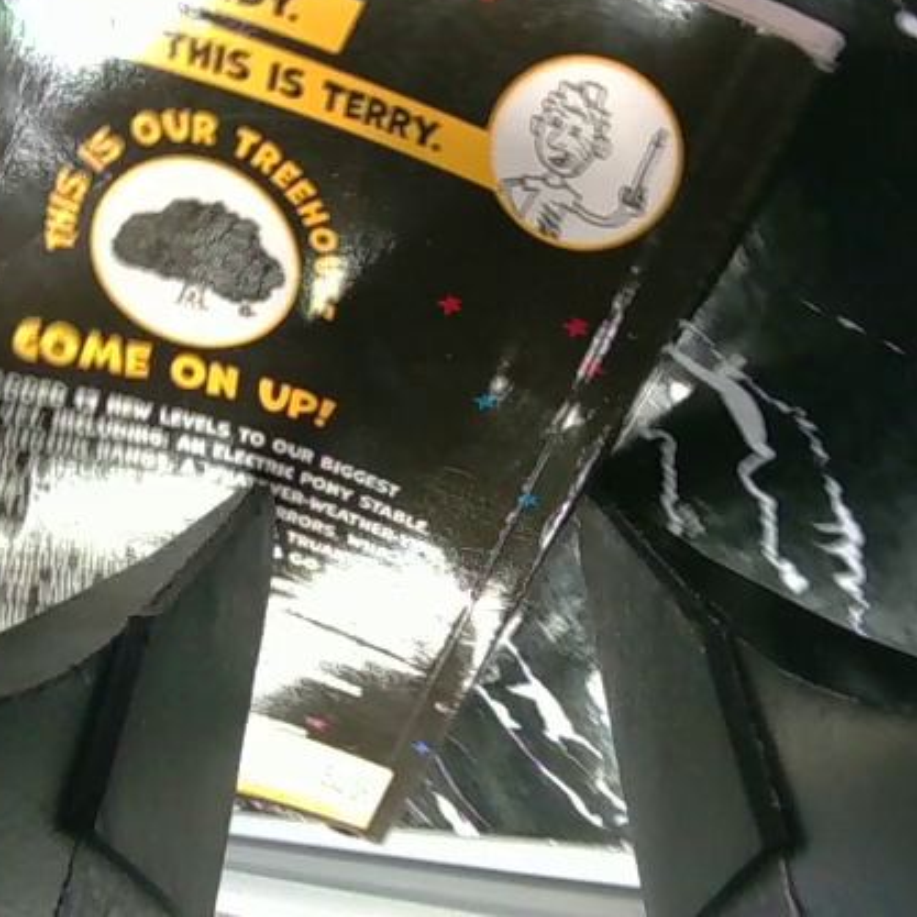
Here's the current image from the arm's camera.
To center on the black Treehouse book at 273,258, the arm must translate left.
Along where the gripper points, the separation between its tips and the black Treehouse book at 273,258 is 1.1 cm.
